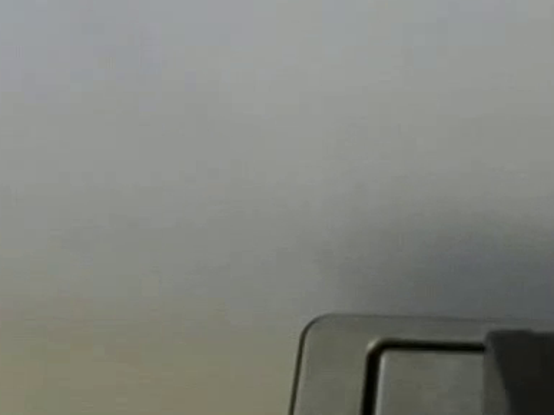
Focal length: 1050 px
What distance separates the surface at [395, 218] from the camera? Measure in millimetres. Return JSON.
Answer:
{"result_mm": 211}
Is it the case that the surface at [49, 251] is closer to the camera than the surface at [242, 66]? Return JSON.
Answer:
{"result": false}
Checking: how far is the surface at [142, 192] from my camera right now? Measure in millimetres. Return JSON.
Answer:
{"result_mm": 217}
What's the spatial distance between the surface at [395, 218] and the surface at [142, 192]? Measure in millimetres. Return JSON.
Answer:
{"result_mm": 52}
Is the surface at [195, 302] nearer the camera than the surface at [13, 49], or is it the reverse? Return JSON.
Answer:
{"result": "surface at [13, 49]"}
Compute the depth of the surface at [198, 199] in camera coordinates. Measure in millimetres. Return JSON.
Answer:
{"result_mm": 216}
